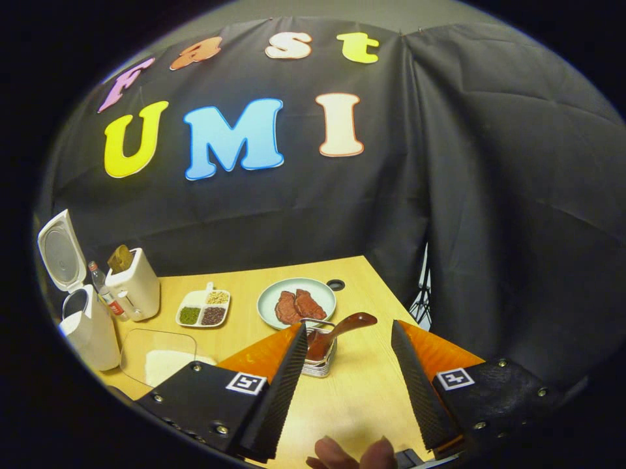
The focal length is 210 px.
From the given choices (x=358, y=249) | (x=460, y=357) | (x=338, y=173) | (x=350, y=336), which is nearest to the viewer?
(x=460, y=357)

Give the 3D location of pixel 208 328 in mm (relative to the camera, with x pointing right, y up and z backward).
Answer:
(-266, -252, -417)

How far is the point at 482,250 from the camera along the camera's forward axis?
50.2 cm

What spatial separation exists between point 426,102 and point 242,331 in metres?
1.002

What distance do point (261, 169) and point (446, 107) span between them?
27.18 inches

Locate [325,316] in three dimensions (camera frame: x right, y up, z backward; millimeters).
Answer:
(22, -209, -443)

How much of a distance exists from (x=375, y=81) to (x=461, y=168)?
506mm

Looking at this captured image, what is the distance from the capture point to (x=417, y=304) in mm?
942

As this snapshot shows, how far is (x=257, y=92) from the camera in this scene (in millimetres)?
526

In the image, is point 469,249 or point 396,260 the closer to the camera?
point 469,249

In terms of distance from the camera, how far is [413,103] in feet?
1.955

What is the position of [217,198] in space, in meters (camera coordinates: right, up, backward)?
(-0.323, 0.135, -0.641)

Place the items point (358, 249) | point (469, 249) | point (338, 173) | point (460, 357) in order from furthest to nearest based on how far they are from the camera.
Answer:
point (358, 249) → point (338, 173) → point (469, 249) → point (460, 357)

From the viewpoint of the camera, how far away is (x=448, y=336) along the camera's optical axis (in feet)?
1.972

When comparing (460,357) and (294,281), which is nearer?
(460,357)

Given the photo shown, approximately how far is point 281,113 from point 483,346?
3.827ft

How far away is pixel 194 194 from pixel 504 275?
1040mm

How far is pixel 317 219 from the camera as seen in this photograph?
0.751 metres

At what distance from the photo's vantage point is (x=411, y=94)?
585 millimetres

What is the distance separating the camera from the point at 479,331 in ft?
1.587

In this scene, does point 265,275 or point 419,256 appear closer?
point 265,275

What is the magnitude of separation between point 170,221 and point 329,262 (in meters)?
0.589

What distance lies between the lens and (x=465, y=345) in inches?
20.48
